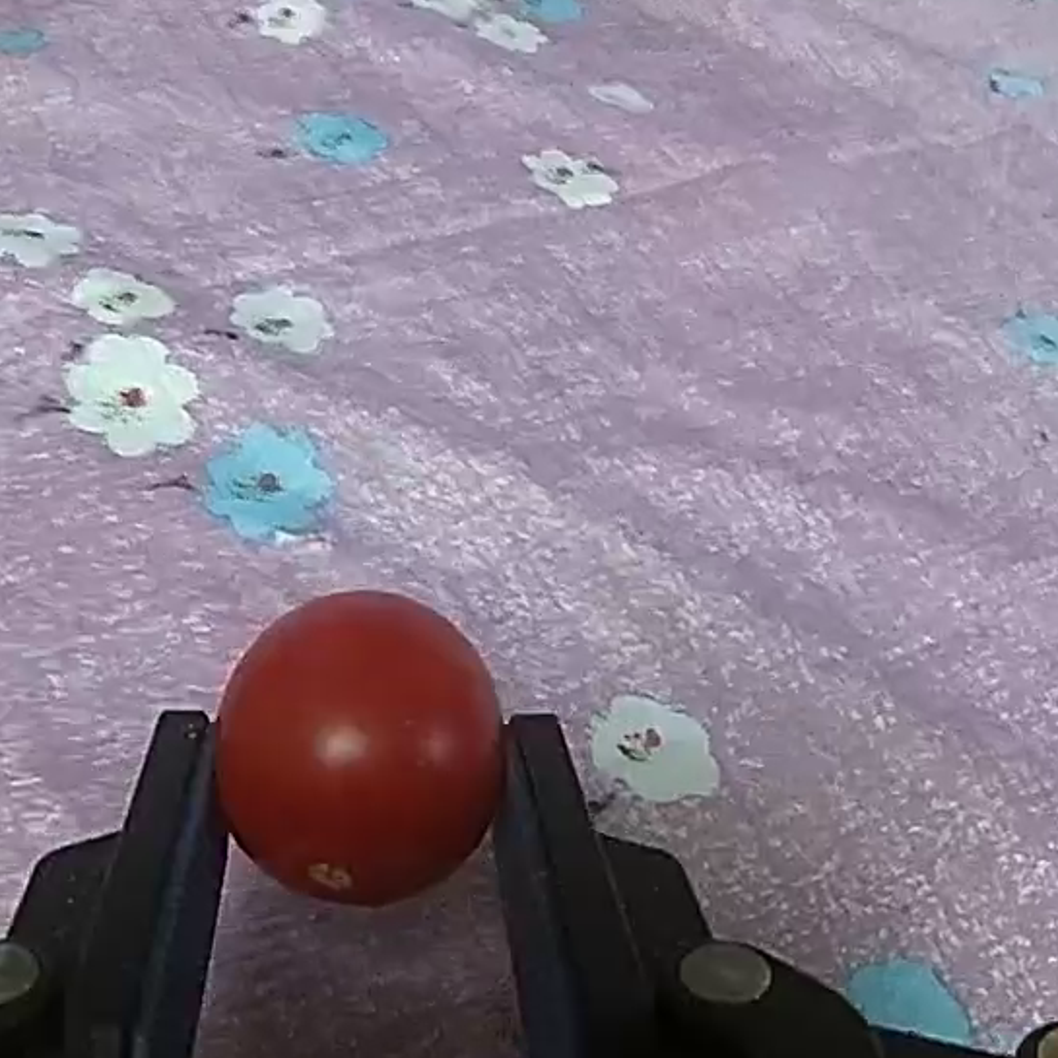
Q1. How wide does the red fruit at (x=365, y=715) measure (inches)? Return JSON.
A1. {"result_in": 1.0}

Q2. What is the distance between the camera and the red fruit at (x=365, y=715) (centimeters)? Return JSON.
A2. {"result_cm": 9.8}

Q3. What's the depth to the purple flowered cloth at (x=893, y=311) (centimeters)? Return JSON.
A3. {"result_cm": 21.9}

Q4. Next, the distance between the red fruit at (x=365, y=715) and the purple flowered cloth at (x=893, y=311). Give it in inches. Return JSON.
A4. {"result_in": 6.6}

